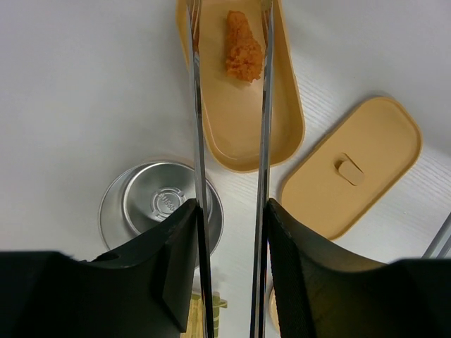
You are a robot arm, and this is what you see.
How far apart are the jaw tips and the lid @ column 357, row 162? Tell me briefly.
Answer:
roughly 236 mm
